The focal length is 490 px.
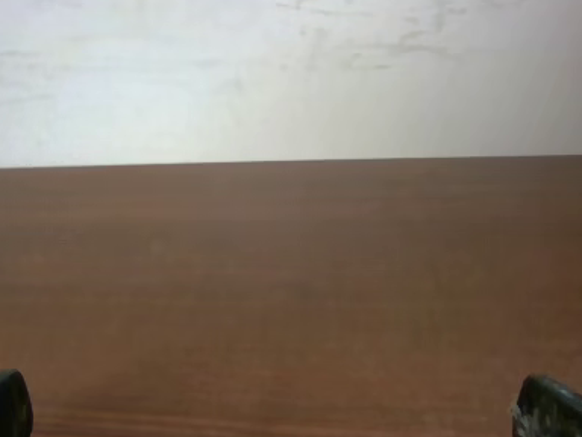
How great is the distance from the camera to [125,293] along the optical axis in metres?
0.402

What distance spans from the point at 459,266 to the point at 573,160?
0.961 ft

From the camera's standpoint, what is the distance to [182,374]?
12.76 inches

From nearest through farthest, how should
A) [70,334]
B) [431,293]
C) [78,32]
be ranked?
[70,334]
[431,293]
[78,32]

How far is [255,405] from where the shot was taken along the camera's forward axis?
300mm

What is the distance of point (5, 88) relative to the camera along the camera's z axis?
0.592 metres

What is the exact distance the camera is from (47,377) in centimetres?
32.4

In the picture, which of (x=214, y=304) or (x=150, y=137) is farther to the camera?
(x=150, y=137)

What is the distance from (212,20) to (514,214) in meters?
0.381

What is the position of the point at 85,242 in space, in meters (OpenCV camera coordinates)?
(-0.202, 0.023, 0.475)

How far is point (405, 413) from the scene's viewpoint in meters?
0.293

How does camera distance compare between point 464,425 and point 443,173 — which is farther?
point 443,173

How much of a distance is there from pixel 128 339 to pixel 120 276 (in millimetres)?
82

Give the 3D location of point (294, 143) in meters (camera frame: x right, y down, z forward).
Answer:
(0.004, -0.093, 0.618)

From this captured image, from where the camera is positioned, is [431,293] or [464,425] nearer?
[464,425]

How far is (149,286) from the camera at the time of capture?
1.345 ft

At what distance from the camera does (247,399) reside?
30.4cm

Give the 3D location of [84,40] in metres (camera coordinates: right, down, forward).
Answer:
(-0.240, -0.206, 0.562)

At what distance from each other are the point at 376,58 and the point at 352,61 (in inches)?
1.08

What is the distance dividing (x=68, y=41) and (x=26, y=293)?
12.37 inches

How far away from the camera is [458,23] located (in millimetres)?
548

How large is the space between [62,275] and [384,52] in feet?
1.349

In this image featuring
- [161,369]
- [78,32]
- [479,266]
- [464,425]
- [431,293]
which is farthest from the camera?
[78,32]
